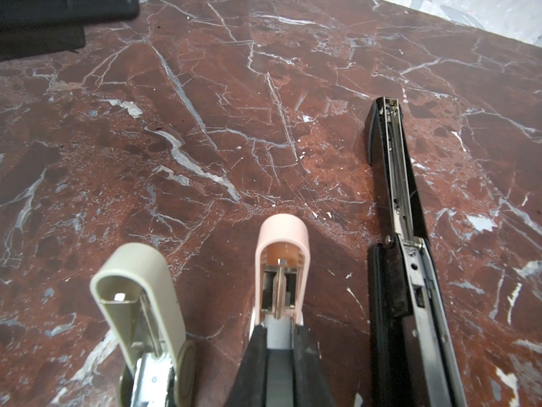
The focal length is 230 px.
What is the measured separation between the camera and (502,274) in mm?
156

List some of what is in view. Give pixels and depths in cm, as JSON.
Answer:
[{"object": "pink stapler", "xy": [282, 239], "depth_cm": 8.9}]

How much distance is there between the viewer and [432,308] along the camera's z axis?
12.0 cm

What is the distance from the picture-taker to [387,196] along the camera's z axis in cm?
15.7

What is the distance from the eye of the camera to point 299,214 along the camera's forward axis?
7.06 inches

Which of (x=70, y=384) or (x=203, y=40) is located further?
(x=203, y=40)

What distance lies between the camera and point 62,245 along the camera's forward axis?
16.5cm

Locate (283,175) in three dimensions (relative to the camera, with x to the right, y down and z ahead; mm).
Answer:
(11, -22, 200)

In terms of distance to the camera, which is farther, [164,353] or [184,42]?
[184,42]

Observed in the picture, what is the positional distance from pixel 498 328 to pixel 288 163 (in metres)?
0.178

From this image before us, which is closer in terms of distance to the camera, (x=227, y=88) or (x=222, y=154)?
(x=222, y=154)

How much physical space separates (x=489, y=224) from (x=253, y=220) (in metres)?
0.186

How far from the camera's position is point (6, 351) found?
0.132 meters

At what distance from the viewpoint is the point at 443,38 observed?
0.343 m

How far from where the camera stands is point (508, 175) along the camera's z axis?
0.664 feet

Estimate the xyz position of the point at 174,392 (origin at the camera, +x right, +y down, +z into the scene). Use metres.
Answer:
(-0.043, 0.079, 0.103)

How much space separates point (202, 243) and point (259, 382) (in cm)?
11.3

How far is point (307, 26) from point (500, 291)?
1.265 feet
